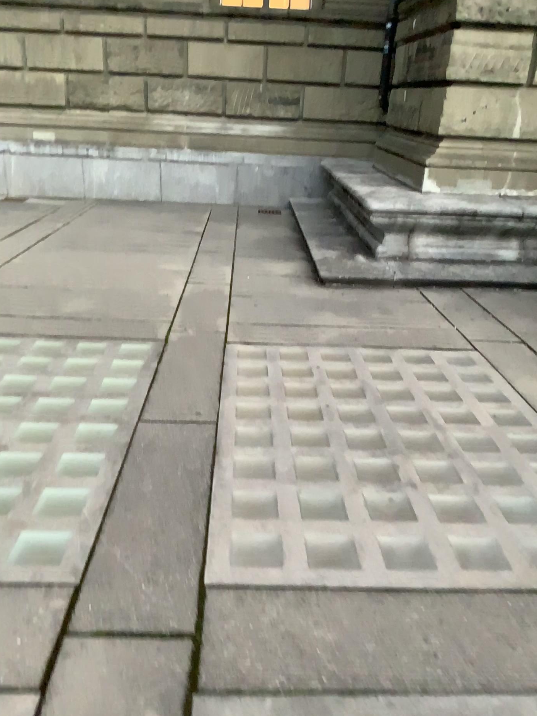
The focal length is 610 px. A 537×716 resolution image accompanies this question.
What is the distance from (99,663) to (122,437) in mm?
1279

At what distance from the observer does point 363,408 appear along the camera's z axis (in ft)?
10.9

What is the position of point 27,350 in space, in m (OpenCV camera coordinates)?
(-1.48, -0.05, 3.77)

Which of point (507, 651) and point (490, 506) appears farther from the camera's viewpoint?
point (490, 506)

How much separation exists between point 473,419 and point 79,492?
202 centimetres

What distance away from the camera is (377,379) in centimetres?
367

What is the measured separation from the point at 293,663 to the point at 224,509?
2.52 ft

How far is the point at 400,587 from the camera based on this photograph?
2042 millimetres

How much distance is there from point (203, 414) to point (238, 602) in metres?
1.31

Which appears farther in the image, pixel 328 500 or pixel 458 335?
pixel 458 335

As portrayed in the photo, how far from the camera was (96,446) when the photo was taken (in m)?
2.80

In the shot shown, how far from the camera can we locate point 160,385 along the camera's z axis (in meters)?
3.43

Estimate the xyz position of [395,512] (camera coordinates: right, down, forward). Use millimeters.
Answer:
(502, 613, 2442)

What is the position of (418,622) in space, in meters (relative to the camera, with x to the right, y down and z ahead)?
(0.46, 0.82, 1.91)

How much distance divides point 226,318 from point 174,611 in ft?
9.26

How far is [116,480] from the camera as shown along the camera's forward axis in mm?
2542

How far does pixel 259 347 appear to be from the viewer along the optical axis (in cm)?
403

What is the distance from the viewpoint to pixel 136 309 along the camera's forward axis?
4.60 meters

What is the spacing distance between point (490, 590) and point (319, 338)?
240 cm

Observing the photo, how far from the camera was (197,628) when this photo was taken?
72.8 inches

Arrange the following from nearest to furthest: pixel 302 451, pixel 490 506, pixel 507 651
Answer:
pixel 507 651
pixel 490 506
pixel 302 451

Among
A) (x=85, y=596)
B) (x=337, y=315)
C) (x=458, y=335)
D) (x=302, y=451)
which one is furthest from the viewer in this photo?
(x=337, y=315)
